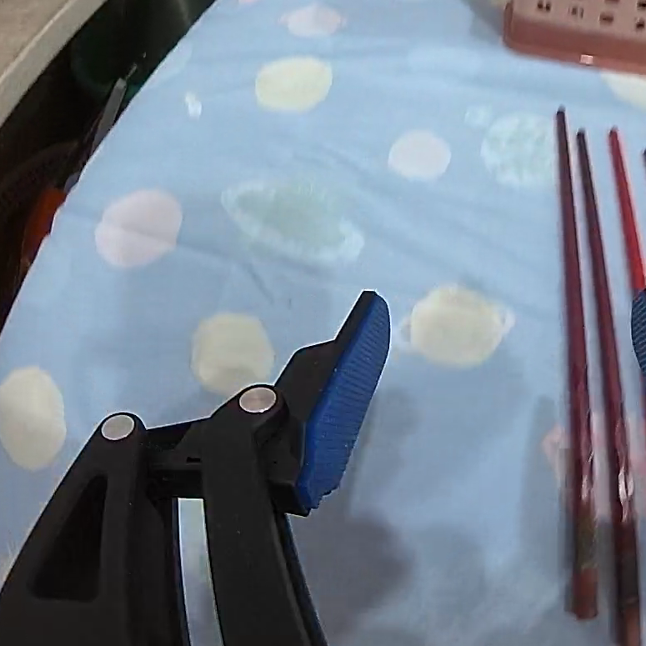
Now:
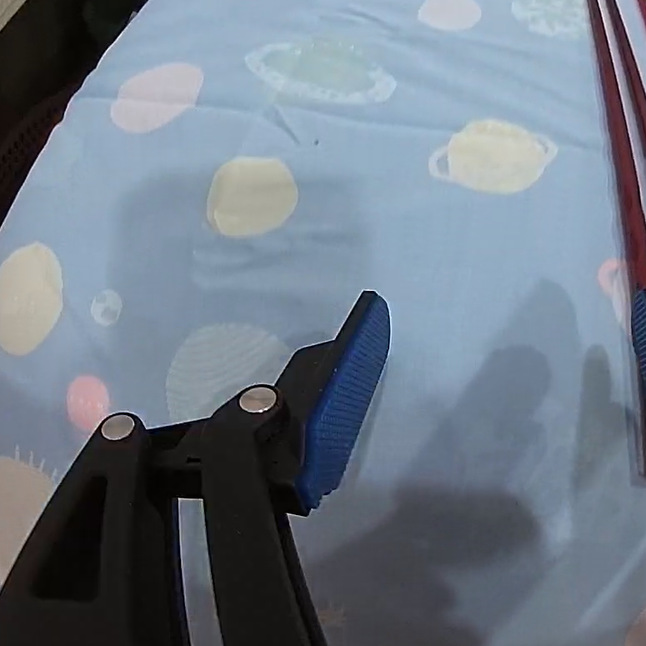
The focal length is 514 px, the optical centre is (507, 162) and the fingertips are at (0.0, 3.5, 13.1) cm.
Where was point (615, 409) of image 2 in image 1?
[550, 561]
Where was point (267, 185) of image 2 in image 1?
[245, 345]
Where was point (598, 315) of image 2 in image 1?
[541, 481]
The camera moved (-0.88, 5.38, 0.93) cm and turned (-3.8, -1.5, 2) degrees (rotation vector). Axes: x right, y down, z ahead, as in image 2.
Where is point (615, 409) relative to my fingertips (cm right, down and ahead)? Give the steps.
In image 1: (550, 561)
Lens distortion: too large to triangulate
Estimated depth ~ 13.5 cm
Right of the camera ~ 3.2 cm
Down from the camera ~ 7.2 cm
From the fingertips = (right, down, depth) - fingertips = (3.2, 7.2, 13.5) - (0.0, 3.5, 13.1) = (3.2, 3.7, 0.4) cm
Between the fingers? no
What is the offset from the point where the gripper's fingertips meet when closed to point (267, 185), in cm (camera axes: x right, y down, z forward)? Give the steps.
In image 1: (245, 345)
Lens distortion: too large to triangulate
Estimated depth ~ 17.0 cm
Right of the camera ~ -8.6 cm
Down from the camera ~ 0.8 cm
From the fingertips = (right, down, depth) - fingertips = (-8.6, 0.8, 17.0) - (0.0, 3.5, 13.1) = (-8.6, -2.7, 3.9) cm
Between the fingers? no
